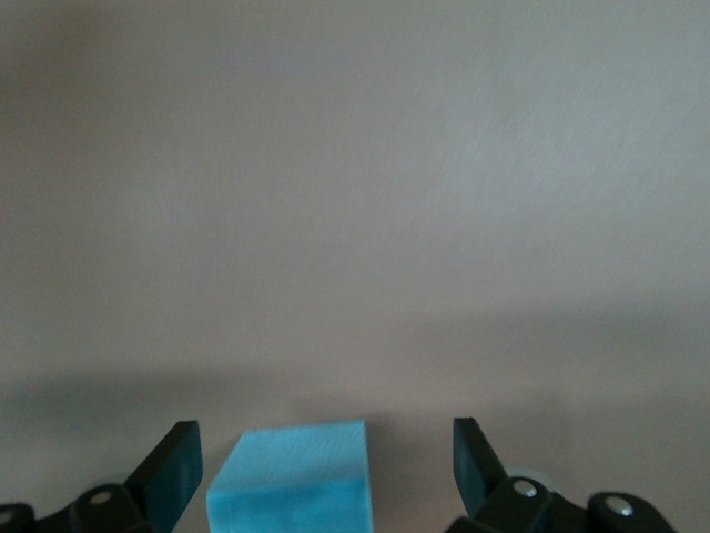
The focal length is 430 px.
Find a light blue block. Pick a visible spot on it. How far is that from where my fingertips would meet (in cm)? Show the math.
Where the fingertips would meet: at (329, 424), depth ≈ 16.4 cm
Light blue block: at (291, 481), depth ≈ 15.6 cm
Forward = object depth − fingertip depth = 15.6 − 16.4 = -0.8 cm
Right of the fingertips ≈ -1.3 cm
Down from the fingertips ≈ 1.8 cm
Total distance = √(forward² + right² + down²) = √((-0.8)² + (-1.3)² + 1.8²) = 2.4 cm
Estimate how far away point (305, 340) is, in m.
0.214
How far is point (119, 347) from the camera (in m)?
0.213
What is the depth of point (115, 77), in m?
0.214
